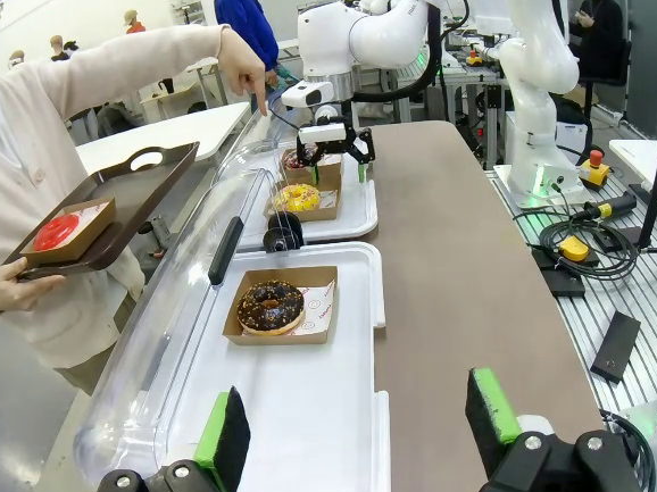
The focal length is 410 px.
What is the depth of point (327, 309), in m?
0.556
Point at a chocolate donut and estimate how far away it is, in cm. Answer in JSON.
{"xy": [271, 307], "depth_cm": 55.3}
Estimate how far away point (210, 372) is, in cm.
51.5
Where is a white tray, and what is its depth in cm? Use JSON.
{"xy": [316, 467], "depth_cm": 39.0}
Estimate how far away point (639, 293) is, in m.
0.646
